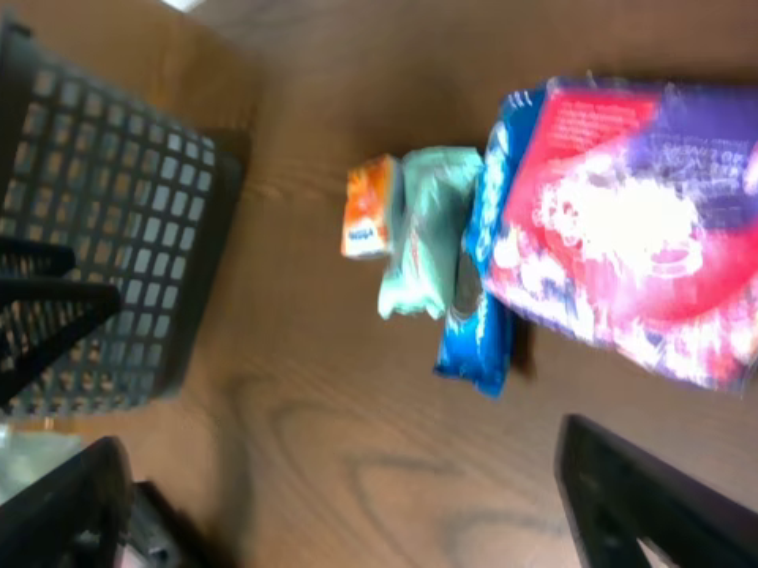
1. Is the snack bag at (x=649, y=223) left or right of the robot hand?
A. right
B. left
A. right
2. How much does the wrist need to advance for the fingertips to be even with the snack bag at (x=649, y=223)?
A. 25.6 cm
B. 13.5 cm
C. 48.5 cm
B. 13.5 cm
